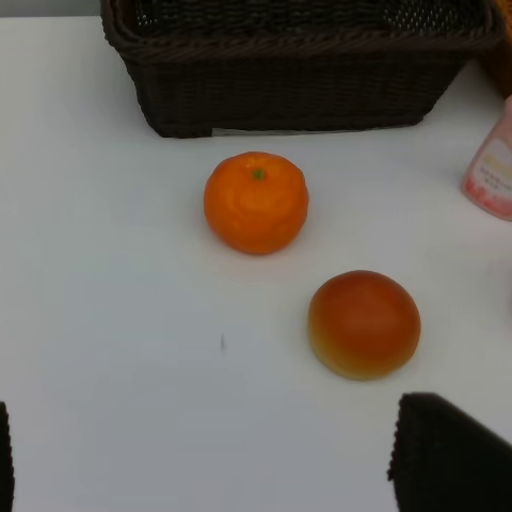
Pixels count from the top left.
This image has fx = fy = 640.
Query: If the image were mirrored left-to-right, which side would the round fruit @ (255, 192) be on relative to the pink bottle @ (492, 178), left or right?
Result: right
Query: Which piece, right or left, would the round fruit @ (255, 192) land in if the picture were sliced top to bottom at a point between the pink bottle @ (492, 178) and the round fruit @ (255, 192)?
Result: left
